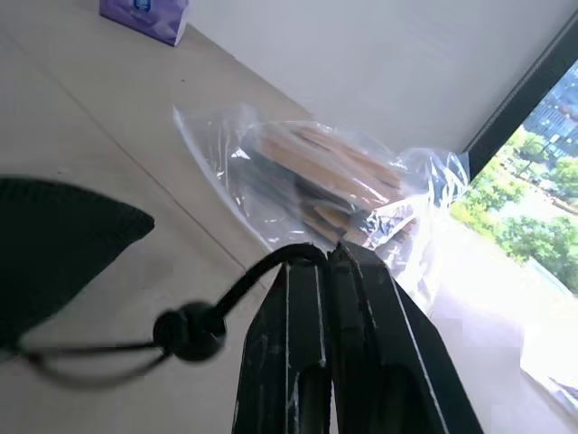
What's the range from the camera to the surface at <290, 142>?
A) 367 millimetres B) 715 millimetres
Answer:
A)
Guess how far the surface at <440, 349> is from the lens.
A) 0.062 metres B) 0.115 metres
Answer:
A)
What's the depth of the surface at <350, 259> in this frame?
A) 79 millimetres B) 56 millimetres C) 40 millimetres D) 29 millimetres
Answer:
A)
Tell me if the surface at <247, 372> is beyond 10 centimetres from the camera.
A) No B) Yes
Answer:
A)
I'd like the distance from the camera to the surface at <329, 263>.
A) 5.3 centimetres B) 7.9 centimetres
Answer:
B)
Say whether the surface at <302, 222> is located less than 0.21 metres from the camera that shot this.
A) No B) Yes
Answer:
A)
